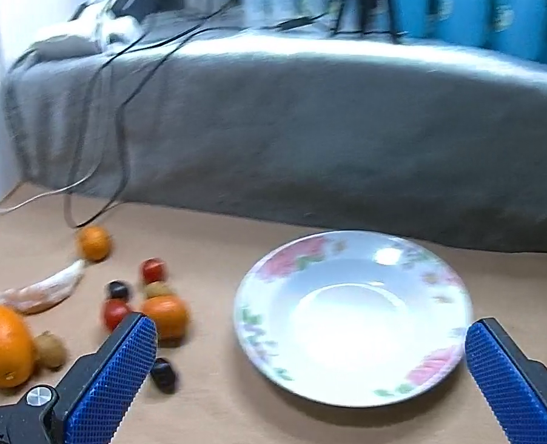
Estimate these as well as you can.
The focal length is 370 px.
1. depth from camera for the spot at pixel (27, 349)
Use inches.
around 9.6 inches
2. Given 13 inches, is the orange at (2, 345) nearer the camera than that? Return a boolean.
true
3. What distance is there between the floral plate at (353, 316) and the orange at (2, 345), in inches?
around 11.4 inches
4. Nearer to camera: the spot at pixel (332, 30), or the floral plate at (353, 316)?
the floral plate at (353, 316)
